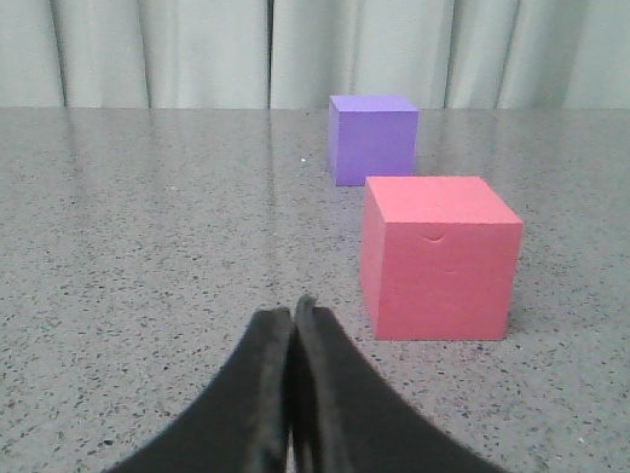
- depth reading for the pink-red cube at [438, 257]: 26.5cm
- the pink-red cube at [438, 257]–the purple cube at [374, 138] distance: 20.4cm
- range delta the point at [264, 82] minus the purple cube at [374, 138]: 22.9cm
- extra depth of the point at [532, 226] over the point at [589, 397]: 15.5cm
- viewer distance to the point at [576, 206]: 44.4cm
- depth at the point at [600, 39]: 70.4cm
- camera-to-point at [61, 16] distance: 63.3cm
